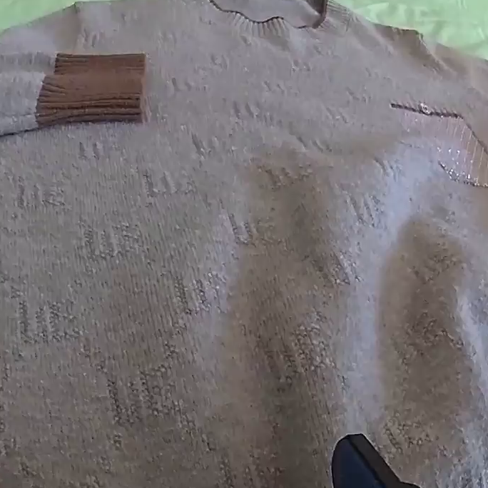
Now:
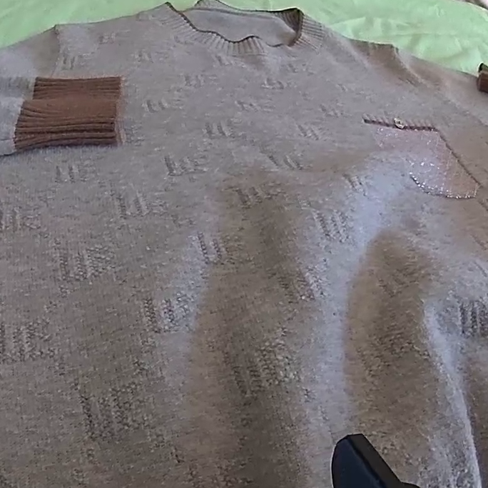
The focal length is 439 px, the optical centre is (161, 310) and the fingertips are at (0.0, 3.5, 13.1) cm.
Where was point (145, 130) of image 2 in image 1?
[171, 108]
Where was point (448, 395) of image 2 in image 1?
[481, 386]
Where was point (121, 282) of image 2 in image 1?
[150, 262]
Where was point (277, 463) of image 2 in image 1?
[313, 452]
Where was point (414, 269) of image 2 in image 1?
[446, 256]
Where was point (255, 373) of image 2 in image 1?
[289, 358]
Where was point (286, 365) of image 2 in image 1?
[322, 351]
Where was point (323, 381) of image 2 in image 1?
[358, 368]
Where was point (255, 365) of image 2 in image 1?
[289, 350]
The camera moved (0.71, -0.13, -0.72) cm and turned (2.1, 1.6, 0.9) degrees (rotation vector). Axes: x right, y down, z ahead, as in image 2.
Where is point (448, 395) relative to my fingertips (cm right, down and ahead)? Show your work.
Same point in image 1: (481, 386)
Lens distortion: too large to triangulate
Depth by eye ≈ 14.7 cm
Right of the camera ≈ 11.6 cm
Down from the camera ≈ 3.4 cm
From the fingertips = (right, down, depth) - fingertips = (11.6, 3.4, 14.7) - (0.0, 3.5, 13.1) = (11.6, -0.1, 1.6) cm
Between the fingers? no
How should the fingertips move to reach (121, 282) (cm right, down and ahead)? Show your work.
Same point in image 1: (150, 262)
Lens distortion: small
Without the rotation = (150, 262) rotated by (-2.1, -1.6, -0.9) degrees = (137, 278)
Disparity in x = 137 - 121 = 16 px
Pixels from centre = 137 - 161 = -24 px
Depth = (focal length · move right - pixels from centre · move ahead) / disparity = (439 · 0.71 - (-24) · (-0.72)) / 16 = (311.69 - 17.28) / 16 = 294.41 / 16 = 18.4 cm
Right of the camera = (x - centre x) · depth / focal length = (121 - 161) · 18.4 / 439 = -1.7 cm
Down from the camera = (y - centre y) · depth / focal length = (282 - 310) · 18.4 / 439 = -1.2 cm
From the fingertips = (right, down, depth) - fingertips = (-1.7, -1.2, 18.4) - (0.0, 3.5, 13.1) = (-1.7, -4.7, 5.3) cm
Between the fingers? no
